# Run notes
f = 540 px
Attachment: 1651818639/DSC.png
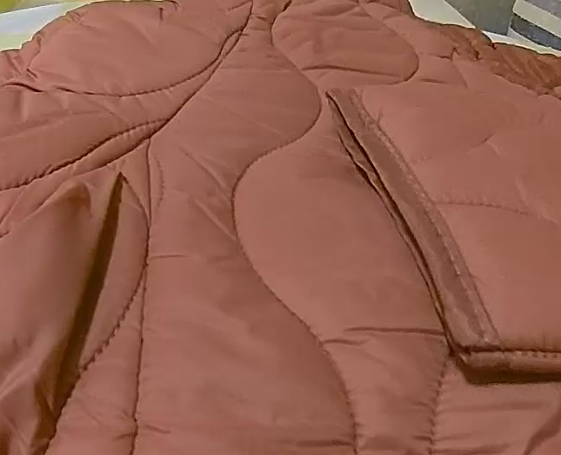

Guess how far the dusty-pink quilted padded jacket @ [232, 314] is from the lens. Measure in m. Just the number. 0.126
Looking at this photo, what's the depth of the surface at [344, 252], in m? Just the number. 0.148
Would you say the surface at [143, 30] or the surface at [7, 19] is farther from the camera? surface at [7, 19]
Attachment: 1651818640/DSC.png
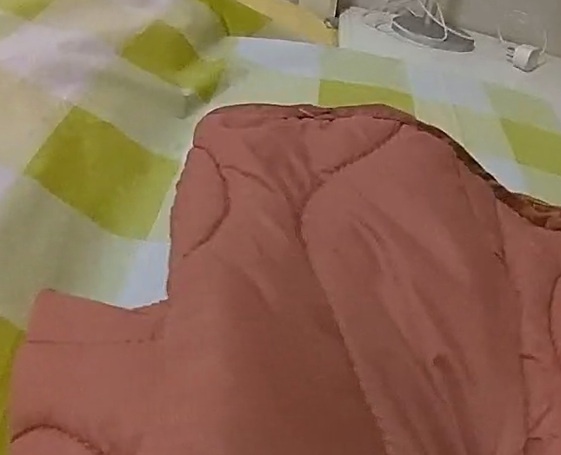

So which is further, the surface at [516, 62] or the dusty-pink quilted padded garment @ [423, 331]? surface at [516, 62]
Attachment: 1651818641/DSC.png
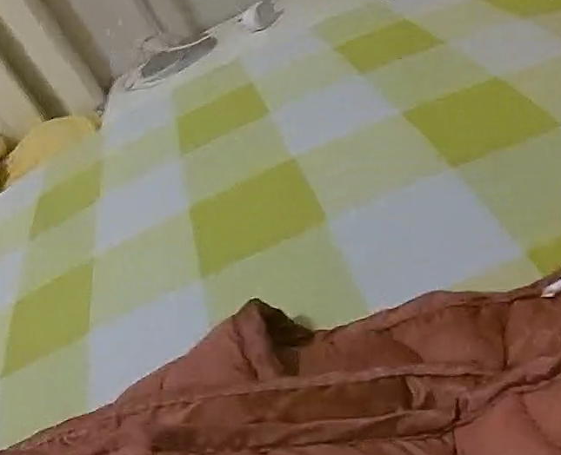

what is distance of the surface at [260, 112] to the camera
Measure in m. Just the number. 0.318
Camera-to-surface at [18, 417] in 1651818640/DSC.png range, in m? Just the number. 0.110
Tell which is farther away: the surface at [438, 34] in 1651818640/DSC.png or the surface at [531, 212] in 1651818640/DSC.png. surface at [438, 34] in 1651818640/DSC.png
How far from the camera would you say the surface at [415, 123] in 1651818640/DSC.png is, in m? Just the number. 0.159
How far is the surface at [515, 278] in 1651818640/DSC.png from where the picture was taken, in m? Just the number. 0.144
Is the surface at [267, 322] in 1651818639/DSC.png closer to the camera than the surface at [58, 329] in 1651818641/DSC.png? Yes.
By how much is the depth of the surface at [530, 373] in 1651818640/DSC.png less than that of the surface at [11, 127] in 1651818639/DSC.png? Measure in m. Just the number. 0.046
